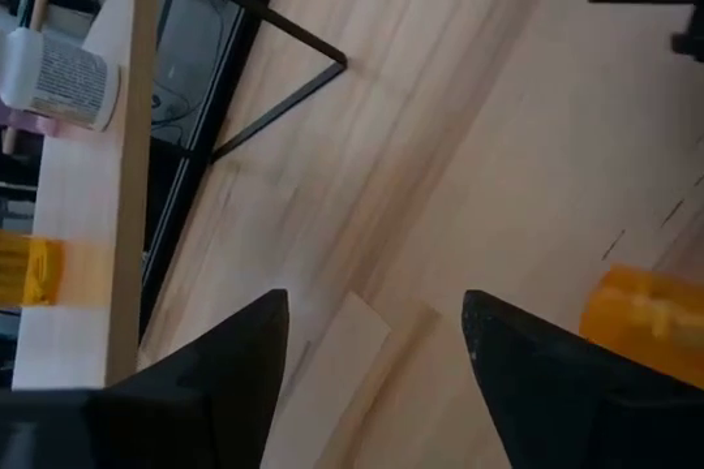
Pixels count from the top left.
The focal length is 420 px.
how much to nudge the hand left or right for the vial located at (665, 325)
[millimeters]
right 95 millimeters

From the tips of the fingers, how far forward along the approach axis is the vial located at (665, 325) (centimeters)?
2.2 centimeters

